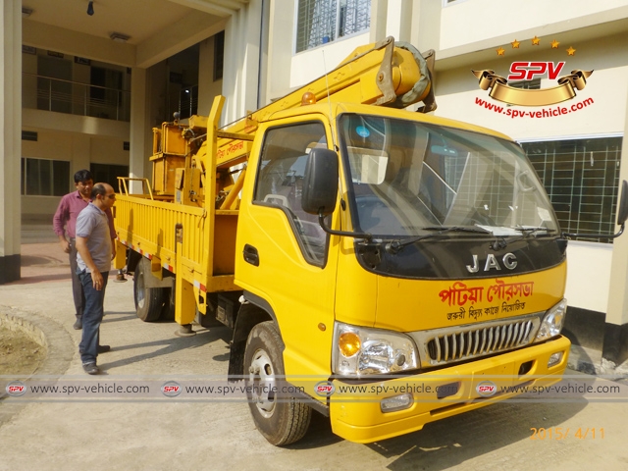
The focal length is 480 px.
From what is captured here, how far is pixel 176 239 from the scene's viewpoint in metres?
4.60

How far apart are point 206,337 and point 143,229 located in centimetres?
154

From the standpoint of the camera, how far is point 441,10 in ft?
23.8

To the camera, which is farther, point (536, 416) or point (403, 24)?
point (403, 24)

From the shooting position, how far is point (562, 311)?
3342 millimetres

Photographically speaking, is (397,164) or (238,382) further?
(238,382)

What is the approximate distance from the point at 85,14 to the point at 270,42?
6067mm

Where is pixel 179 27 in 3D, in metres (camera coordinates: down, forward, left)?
(-5.41, 12.42, 3.52)

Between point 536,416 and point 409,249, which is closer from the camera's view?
point 409,249

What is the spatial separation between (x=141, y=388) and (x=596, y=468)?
3527 millimetres

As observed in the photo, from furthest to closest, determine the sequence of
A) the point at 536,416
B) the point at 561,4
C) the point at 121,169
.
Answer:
the point at 121,169
the point at 561,4
the point at 536,416

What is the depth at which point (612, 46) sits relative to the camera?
5.56m

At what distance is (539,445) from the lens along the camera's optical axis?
3.38 m

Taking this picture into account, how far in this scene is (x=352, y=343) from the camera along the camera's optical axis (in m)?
2.49

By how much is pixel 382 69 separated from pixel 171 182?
4369 mm

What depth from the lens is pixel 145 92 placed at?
15875 mm

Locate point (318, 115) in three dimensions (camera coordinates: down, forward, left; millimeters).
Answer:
(-749, 2971, -28)

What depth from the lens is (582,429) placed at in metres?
3.71

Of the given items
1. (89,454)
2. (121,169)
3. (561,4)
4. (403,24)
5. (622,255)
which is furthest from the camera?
(121,169)

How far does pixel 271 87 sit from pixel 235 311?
7.03 m

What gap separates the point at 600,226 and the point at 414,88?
3.62 metres

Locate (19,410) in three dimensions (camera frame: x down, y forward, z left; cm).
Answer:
(135, 366, 227)

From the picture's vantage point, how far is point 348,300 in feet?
8.05
